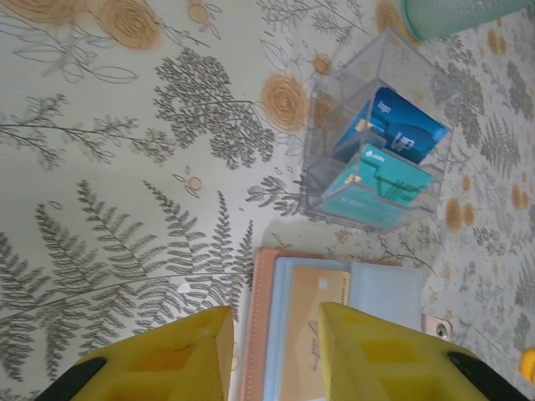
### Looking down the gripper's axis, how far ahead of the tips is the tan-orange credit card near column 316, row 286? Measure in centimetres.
10.5 centimetres

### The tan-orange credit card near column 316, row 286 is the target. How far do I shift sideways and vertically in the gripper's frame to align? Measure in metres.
0.029 metres to the right and 0.077 metres down

